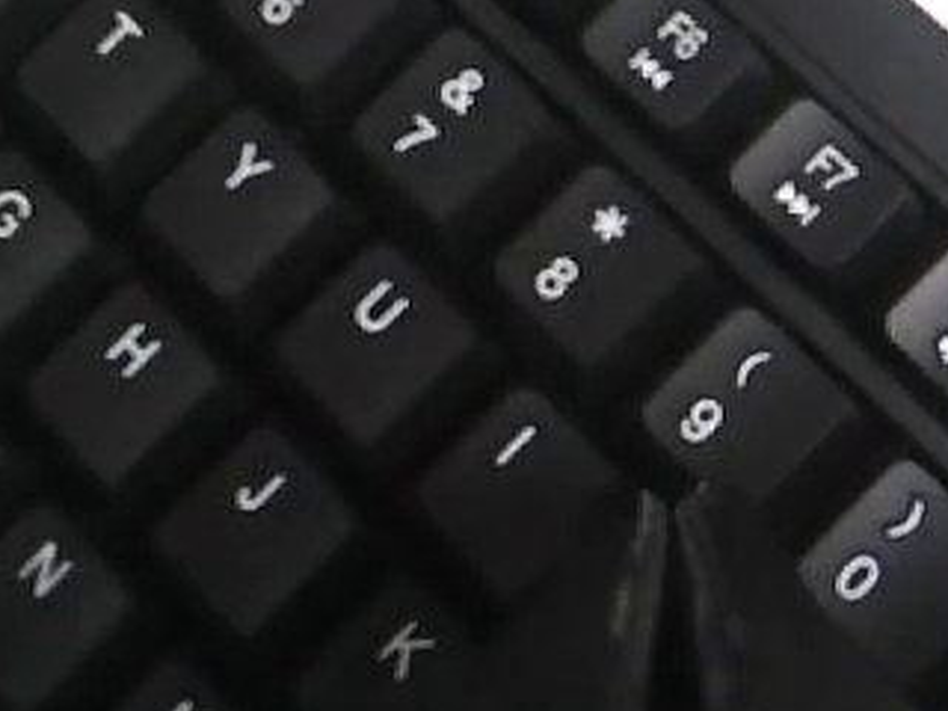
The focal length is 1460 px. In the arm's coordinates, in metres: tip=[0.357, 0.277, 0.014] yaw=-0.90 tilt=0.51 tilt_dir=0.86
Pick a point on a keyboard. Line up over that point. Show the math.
Keyboard: pixel (300, 146)
Going straight down, the gripper lands at: (674, 660)
Offset right in the image ≈ -0.036 m
Offset up in the image ≈ 0.046 m
Image right, in the arm's axes = (cos(yaw), sin(yaw)) = (cos(-0.90), sin(-0.90)) = (0.622, -0.783)
Image up, in the arm's axes = (-sin(yaw), cos(yaw)) = (0.783, 0.622)
Move = offset right * image right + offset up * image up = -0.036 * (0.622, -0.783) + 0.046 * (0.783, 0.622) = (0.014, 0.057) m
Goal = tip + move = (0.357, 0.277) + (0.014, 0.057) = (0.371, 0.334) m
Length of the move = sqrt(0.014^2 + 0.057^2) = 0.059 m
Already lined up (within 0.02 m)? 0.059 >= 0.02, so no
